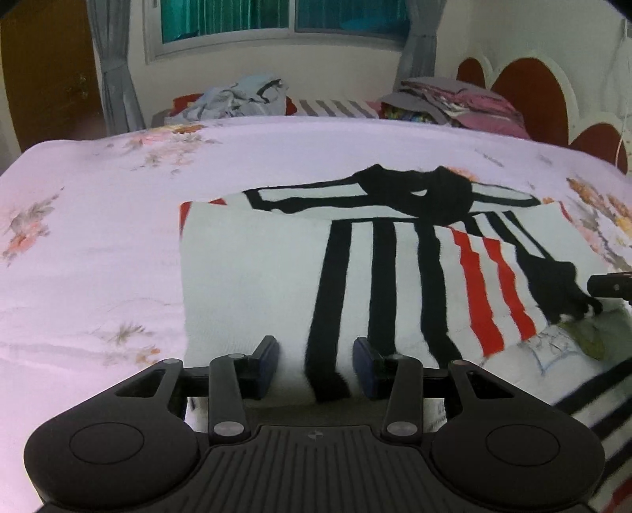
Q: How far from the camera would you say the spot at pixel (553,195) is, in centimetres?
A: 36.7
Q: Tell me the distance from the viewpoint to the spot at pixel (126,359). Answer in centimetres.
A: 15.1
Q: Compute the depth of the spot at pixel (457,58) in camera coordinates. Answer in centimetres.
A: 145.0
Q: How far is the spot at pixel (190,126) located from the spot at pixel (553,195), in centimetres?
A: 62.0
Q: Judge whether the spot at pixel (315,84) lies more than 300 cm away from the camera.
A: No
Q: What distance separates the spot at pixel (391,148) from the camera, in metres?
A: 0.388
